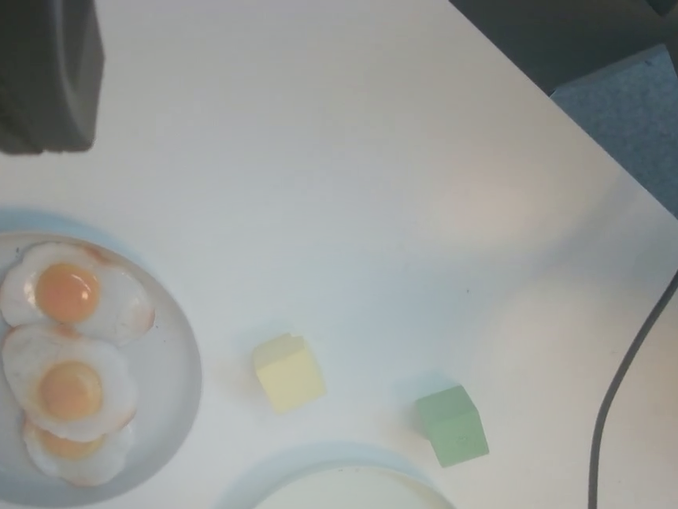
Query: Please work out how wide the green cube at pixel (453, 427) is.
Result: Approx. 1.5 inches
